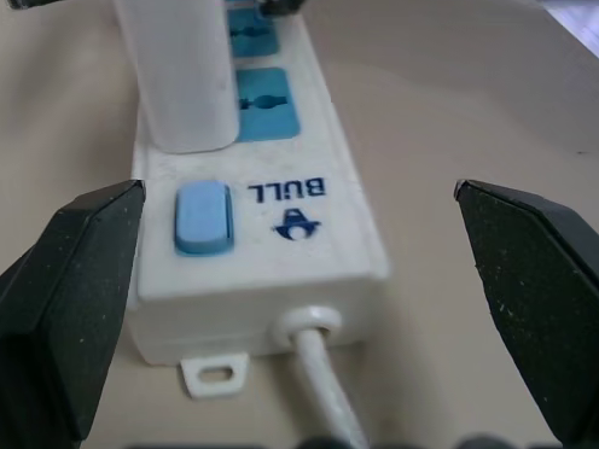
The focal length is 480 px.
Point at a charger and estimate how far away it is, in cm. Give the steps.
Position in the image: (173, 51)
Endpoints: (126, 42), (227, 30)
Size in the image = √((227 − 126)² + (42 − 30)²) = 102 px
Physical size ≈ 2.3 cm
Distance from the camera = focal length × physical size ÷ size in the image = 480 × 2.3 ÷ 102 = 10.8 cm
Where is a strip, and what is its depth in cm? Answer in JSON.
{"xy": [266, 233], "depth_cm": 11.0}
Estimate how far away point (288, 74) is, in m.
0.149
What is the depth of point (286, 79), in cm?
14.7
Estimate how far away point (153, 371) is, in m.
0.123
